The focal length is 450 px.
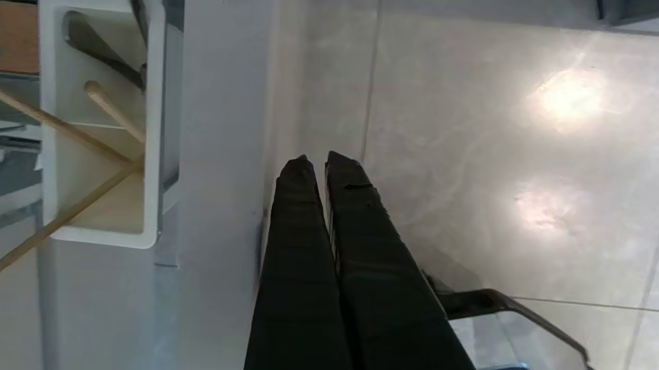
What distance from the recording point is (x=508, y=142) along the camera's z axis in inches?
34.88

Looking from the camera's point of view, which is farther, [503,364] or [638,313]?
[638,313]

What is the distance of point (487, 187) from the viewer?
0.903m

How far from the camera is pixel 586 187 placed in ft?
2.995

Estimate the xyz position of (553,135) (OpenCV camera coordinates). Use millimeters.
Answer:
(418, -93, 887)

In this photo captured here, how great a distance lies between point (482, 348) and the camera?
0.689 m

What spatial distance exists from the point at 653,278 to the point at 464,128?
0.501 metres

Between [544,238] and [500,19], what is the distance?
0.431 m

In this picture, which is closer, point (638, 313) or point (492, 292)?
point (492, 292)

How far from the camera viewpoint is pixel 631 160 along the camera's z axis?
905 mm

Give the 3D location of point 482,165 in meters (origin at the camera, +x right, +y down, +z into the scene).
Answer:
(0.290, -0.036, 0.893)

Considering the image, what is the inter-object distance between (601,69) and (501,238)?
0.357 metres

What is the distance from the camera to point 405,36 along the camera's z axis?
32.68 inches

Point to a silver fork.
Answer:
(99, 49)

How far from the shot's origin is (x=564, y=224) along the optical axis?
927mm

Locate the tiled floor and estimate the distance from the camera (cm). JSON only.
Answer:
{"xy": [523, 166], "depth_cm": 89.8}

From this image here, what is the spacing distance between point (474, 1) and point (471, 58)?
97mm

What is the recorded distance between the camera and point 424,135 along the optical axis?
87.3 centimetres
